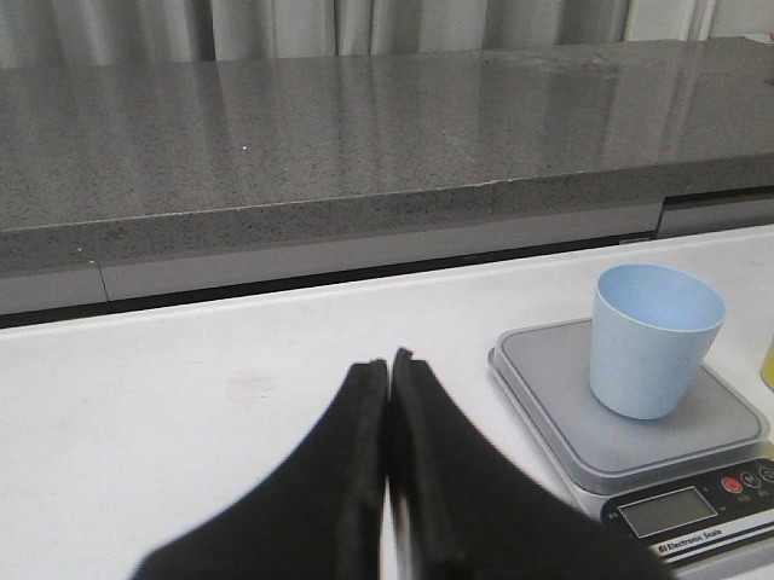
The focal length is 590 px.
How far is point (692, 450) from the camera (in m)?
0.371
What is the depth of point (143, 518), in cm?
36.9
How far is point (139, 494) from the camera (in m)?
0.383
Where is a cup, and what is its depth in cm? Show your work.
Position in the image: (643, 367)
Endpoints: (641, 419), (666, 267)
Apparent size = sqrt((666 - 641)^2 + (419 - 267)^2) = 154 px
True size: about 10.0 cm
Distance from the camera = focal length * true size / apparent size = 590 * 10.0 / 154 = 38.3 cm
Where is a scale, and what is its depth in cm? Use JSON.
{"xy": [681, 480], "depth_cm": 37.0}
